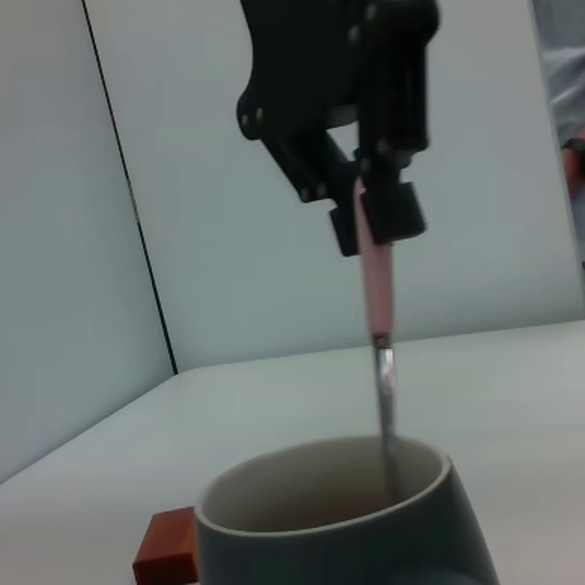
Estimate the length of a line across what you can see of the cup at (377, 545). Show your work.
Physical size: about 8.2 cm
Edges: (197, 545), (486, 545)
Apparent size = 486 - 197 = 289 px
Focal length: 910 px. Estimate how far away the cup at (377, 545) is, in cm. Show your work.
Depth = focal length * physical size / apparent size = 910 * 8.2 / 289 = 25.8 cm
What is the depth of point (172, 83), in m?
0.891
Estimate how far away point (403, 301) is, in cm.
83.8
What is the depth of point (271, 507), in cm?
30.0
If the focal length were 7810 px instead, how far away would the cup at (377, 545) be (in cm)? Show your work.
Depth = focal length * physical size / apparent size = 7810 * 8.2 / 289 = 221.6 cm
